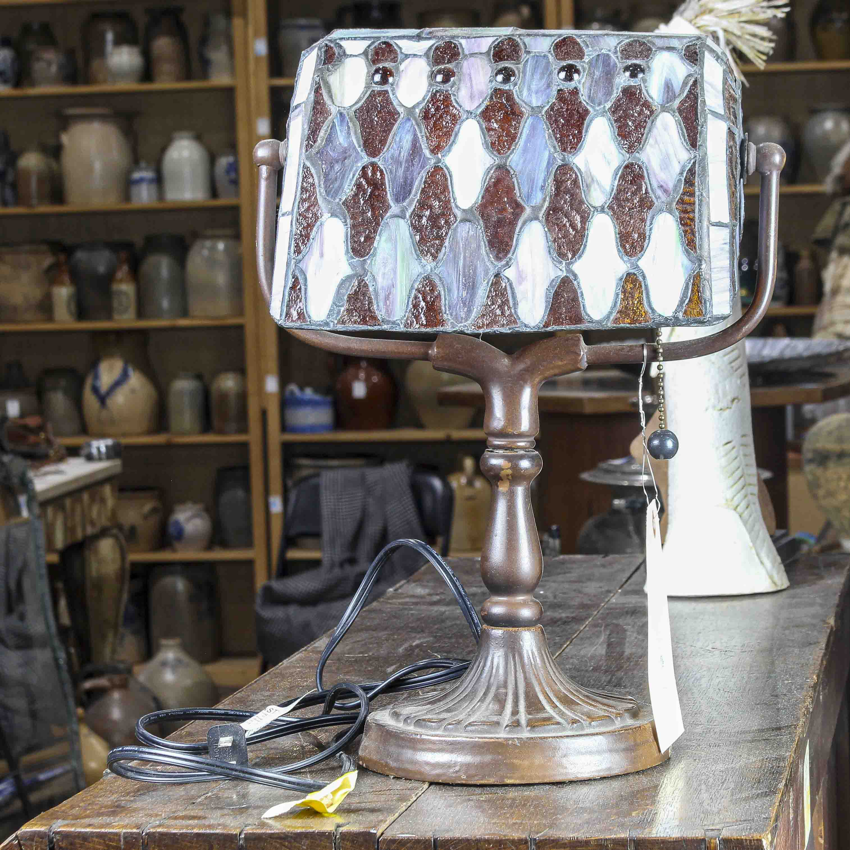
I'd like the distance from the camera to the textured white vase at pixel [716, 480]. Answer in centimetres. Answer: around 132.0 cm
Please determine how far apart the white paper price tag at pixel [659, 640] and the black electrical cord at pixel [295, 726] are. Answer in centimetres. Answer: around 19.9 cm
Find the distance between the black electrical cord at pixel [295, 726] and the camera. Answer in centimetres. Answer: around 102.5 cm
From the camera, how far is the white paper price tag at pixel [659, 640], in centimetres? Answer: around 98.7 cm
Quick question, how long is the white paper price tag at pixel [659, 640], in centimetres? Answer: around 12.4 cm
